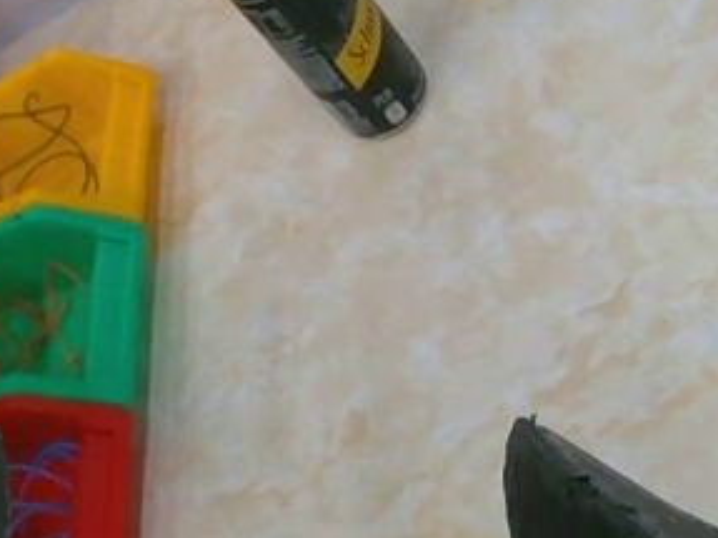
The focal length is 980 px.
the spot at (x=268, y=496) to the spot at (x=83, y=128) straight line (m): 0.310
camera-to-spot at (x=366, y=436) distance (m): 0.496
closer one (the spot at (x=83, y=128), the spot at (x=676, y=193)): spot at (x=676, y=193)
spatial distance the spot at (x=676, y=193) to the spot at (x=689, y=23) (m): 0.095
depth reading for the spot at (x=11, y=171) (m): 0.704
